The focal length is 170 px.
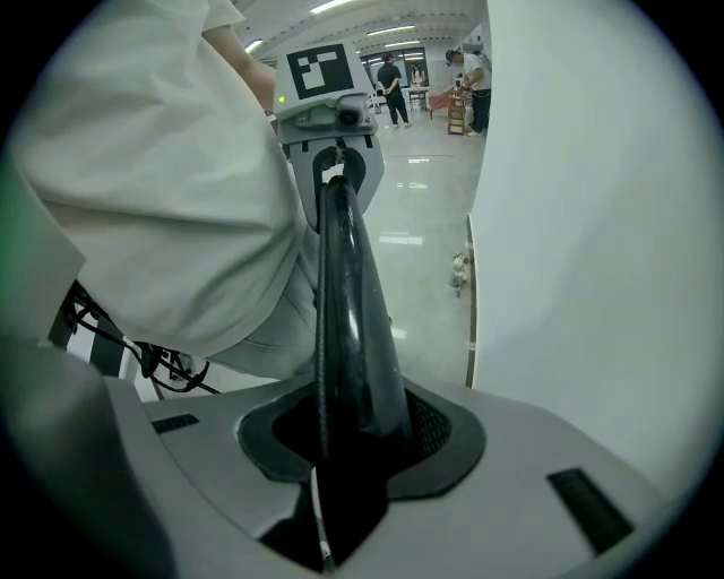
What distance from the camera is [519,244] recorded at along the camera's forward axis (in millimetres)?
476

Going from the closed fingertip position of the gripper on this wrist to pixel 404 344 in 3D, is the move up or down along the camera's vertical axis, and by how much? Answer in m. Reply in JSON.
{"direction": "down", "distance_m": 0.288}

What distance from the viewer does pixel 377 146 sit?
0.478 feet

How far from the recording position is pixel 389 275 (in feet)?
4.00

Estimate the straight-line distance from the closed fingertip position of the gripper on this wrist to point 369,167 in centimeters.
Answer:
18.2

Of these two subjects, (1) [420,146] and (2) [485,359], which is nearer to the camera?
(2) [485,359]

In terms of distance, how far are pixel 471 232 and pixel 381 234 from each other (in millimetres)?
718

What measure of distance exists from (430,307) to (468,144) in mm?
2902

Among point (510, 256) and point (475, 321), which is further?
point (475, 321)

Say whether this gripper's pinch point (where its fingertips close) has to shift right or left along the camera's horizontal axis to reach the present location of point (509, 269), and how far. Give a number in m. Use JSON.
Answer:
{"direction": "right", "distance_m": 0.569}

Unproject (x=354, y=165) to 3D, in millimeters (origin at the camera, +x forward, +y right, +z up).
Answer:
(165, -11, 131)

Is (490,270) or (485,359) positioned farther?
(490,270)

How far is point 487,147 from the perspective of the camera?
0.71m

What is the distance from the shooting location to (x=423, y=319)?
1000 millimetres

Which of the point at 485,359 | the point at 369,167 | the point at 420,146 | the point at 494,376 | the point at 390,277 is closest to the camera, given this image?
the point at 369,167

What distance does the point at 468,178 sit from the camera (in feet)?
5.20

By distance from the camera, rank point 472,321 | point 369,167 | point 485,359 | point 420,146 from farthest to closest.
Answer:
point 420,146, point 472,321, point 485,359, point 369,167

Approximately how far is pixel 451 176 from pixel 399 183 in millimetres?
614

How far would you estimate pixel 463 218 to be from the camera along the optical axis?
51.43 inches

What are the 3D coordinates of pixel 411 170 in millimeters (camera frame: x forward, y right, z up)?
(1903, 593, 1468)

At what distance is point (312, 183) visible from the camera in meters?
0.15

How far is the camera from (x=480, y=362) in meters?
0.69

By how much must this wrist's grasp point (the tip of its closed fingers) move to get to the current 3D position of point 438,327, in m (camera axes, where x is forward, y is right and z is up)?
(0.845, 0.442, -0.192)

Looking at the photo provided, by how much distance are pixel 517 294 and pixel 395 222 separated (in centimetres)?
119.5

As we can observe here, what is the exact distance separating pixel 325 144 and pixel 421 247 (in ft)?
4.07

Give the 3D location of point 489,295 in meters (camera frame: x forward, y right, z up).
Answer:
(0.732, 0.610, -0.049)

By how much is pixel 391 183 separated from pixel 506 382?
2065 mm
